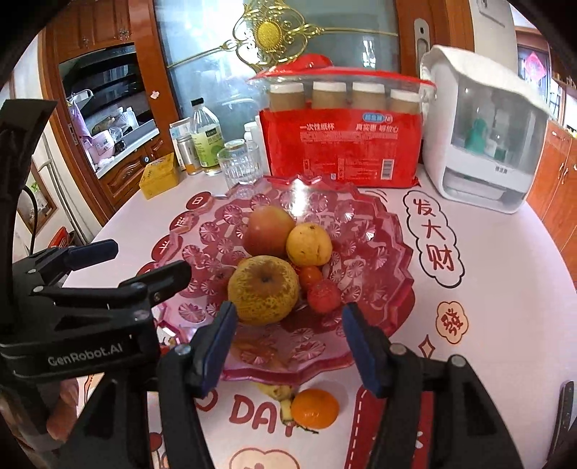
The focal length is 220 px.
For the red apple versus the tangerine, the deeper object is the red apple.
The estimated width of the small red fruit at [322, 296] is 3.2 cm.
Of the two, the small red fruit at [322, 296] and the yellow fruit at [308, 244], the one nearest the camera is the small red fruit.
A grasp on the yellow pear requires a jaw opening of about 6.8 cm.
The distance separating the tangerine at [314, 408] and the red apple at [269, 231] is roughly 18.9 cm.
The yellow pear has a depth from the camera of 19.1 cm.
